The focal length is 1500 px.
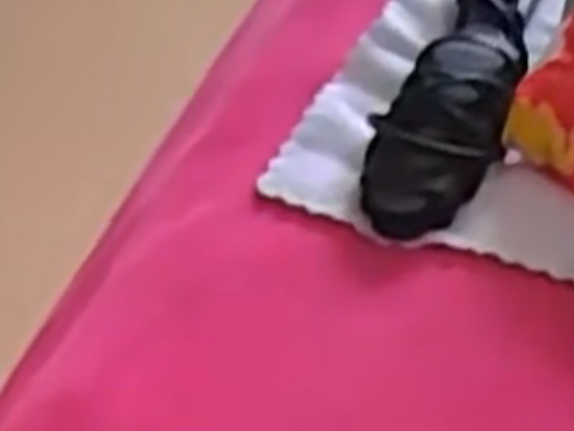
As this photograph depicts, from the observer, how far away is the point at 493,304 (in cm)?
69.8

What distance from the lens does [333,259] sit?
739mm

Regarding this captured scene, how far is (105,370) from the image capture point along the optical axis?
0.697 m

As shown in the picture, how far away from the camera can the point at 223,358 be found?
2.254 ft

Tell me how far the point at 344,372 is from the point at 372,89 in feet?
0.615

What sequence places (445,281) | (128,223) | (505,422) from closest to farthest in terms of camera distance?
(505,422)
(445,281)
(128,223)

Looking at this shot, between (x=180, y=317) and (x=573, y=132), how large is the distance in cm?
21.0

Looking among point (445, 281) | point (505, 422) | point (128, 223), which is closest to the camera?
point (505, 422)

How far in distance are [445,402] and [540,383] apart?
0.046 meters

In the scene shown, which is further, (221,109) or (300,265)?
(221,109)

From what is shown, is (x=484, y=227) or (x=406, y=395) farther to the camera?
(x=484, y=227)

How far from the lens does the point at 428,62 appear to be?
784 millimetres

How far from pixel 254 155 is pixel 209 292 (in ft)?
0.281

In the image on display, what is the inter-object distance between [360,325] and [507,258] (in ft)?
0.256

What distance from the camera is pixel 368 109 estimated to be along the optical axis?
80.2 centimetres

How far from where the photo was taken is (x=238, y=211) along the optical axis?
0.762 meters

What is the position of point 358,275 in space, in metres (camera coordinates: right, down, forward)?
(0.035, 0.029, 0.734)

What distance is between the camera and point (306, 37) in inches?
33.24

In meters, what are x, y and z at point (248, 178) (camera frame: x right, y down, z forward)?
(-0.020, -0.019, 0.771)

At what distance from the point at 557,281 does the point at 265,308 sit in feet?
0.458

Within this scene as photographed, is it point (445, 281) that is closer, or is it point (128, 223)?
point (445, 281)

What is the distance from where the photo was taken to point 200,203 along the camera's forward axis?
0.774 metres

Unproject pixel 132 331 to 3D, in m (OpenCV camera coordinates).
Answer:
(-0.073, 0.055, 0.712)
